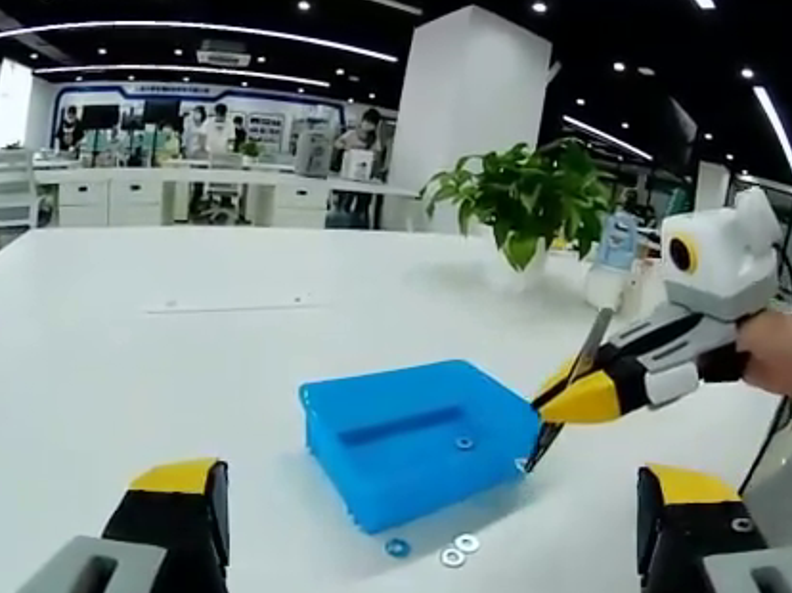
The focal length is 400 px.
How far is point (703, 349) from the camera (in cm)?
19.3
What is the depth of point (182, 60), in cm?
408.3
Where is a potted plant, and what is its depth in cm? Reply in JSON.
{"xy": [544, 196], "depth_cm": 72.7}
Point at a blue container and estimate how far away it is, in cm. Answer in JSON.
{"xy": [408, 440], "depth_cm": 31.9}
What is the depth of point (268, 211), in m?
2.615
